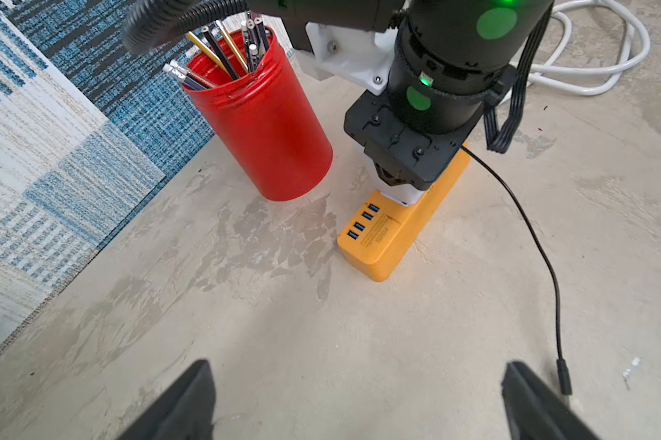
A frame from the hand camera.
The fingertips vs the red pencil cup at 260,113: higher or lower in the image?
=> lower
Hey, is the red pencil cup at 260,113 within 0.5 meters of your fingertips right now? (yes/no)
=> yes
